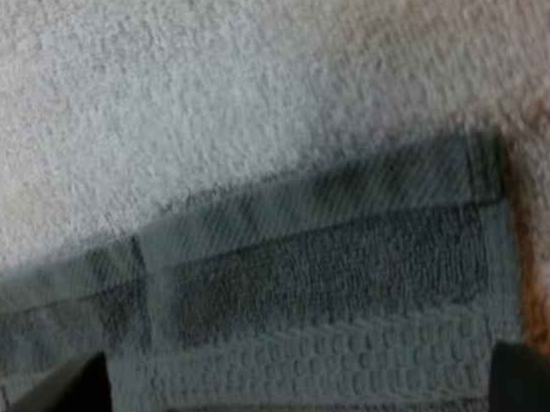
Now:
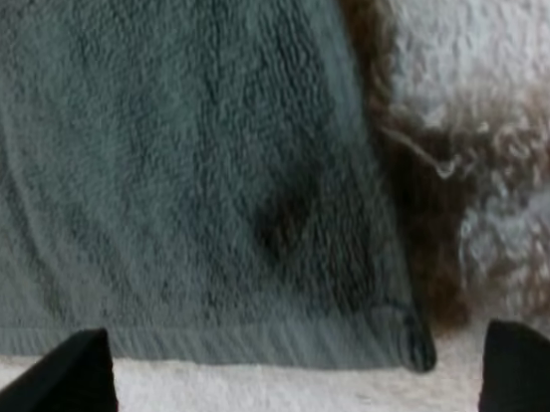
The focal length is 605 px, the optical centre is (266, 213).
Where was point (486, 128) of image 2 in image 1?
out of view
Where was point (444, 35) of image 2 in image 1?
out of view
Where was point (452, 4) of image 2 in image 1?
out of view
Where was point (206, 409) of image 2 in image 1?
out of view
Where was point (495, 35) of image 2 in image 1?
out of view
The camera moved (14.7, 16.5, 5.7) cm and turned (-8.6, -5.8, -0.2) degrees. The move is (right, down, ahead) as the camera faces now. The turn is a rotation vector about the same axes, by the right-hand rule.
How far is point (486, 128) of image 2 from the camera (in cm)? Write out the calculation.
In image 1: out of view, so can't triangulate
Depth: about 11.7 cm
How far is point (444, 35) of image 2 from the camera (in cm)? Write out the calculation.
In image 1: out of view, so can't triangulate
Depth: about 11.5 cm
